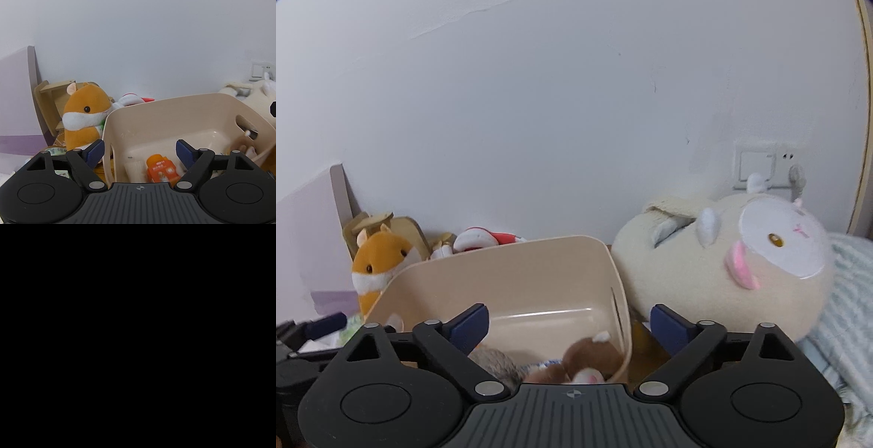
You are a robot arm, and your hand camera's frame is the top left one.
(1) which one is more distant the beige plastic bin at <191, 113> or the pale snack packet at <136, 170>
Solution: beige plastic bin
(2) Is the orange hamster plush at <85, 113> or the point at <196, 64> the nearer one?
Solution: orange hamster plush at <85, 113>
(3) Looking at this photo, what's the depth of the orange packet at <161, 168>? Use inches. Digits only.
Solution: 10.1
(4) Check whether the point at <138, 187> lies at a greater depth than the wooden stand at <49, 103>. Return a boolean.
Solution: False
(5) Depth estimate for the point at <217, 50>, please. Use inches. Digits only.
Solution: 16.3
